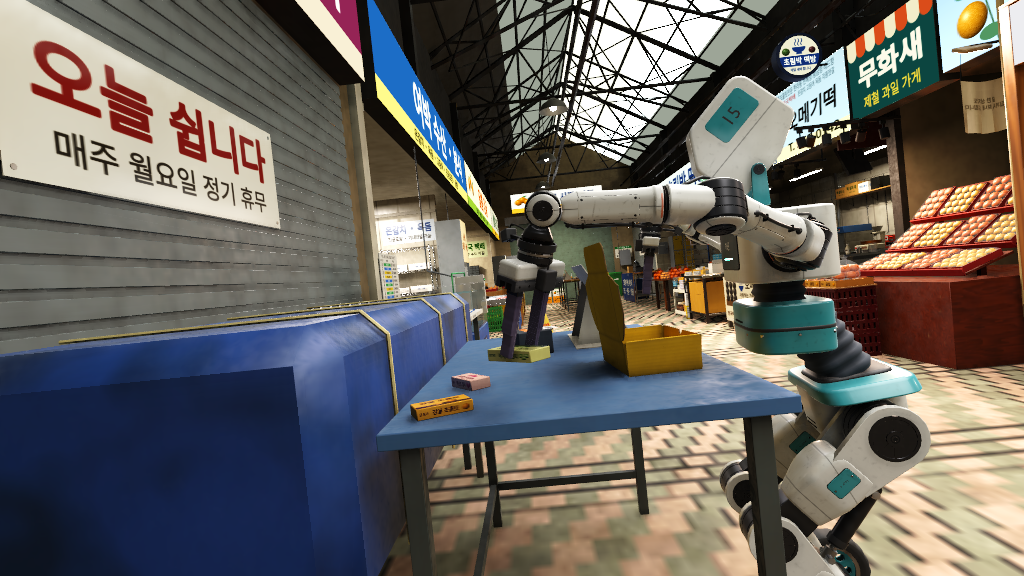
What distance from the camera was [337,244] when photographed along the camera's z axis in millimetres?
3234

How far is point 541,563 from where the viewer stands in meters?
1.858

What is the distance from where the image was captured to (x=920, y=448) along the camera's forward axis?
1092mm

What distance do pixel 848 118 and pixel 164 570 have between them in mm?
7279

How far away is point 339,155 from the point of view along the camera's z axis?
3.439 m

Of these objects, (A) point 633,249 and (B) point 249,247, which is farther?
(A) point 633,249

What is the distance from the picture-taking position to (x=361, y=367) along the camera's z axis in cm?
97.5

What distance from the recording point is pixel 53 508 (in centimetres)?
85.1

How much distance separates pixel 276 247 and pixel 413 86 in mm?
3581

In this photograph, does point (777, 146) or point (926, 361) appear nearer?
point (777, 146)

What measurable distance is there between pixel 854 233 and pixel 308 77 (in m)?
12.215

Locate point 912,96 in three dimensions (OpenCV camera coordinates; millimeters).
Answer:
(3951, -1889, 5125)

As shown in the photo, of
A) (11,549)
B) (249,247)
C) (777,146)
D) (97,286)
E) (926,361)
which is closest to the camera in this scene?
(11,549)

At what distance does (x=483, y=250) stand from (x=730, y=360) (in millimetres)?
11404

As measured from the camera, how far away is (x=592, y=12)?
6.656 meters

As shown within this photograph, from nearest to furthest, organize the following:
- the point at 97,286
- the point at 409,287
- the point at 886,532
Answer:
the point at 97,286
the point at 886,532
the point at 409,287

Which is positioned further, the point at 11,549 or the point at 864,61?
the point at 864,61

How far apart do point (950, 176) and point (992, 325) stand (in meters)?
2.839

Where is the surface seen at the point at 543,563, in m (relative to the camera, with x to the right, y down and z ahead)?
(0.113, 0.984, 1.856)

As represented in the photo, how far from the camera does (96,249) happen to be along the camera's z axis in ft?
4.635

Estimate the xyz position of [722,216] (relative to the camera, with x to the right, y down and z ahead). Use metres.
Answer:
(0.343, -0.117, 0.848)

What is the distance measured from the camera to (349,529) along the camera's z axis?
2.884 ft

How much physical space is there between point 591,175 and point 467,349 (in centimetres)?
1825.7
